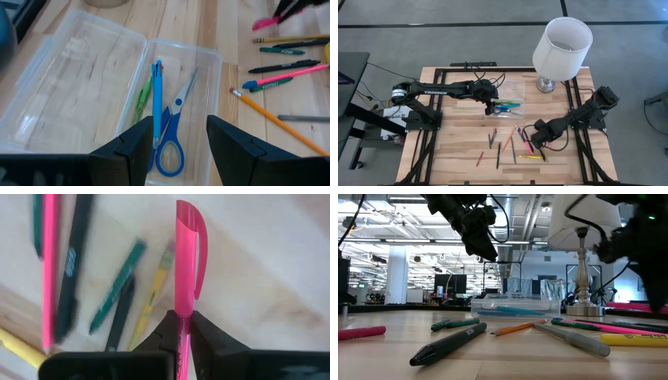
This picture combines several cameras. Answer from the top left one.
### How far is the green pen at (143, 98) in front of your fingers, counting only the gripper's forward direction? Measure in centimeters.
15.2 cm

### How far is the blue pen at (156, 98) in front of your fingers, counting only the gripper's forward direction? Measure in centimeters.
14.2 cm

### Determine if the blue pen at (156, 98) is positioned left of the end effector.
Yes

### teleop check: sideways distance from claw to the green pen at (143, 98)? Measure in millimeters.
Left 47 mm

